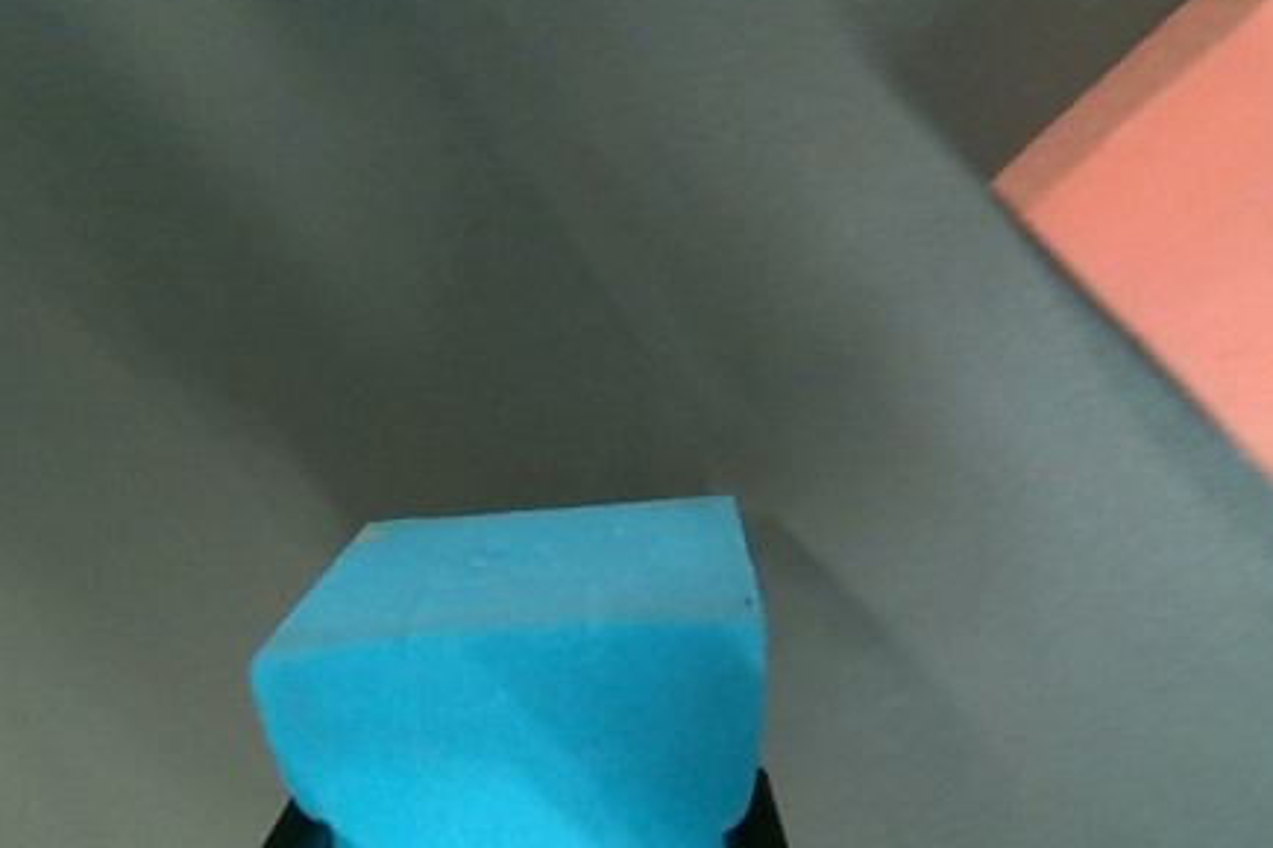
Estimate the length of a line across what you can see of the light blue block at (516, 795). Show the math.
Actual size ~ 5.4 cm
Endpoints: (310, 811), (752, 778)
Size in the image = sqrt((752 - 310)**2 + (811 - 778)**2) = 443 px
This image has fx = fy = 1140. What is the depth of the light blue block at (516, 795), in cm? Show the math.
Distance = focal length * actual size / size in the image = 1140 * 5.4 / 443 = 13.9 cm
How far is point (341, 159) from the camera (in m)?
0.21
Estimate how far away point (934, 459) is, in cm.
19.4
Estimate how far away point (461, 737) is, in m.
0.13
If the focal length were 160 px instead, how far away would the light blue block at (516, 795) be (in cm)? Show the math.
Distance = focal length * actual size / size in the image = 160 * 5.4 / 443 = 2.0 cm
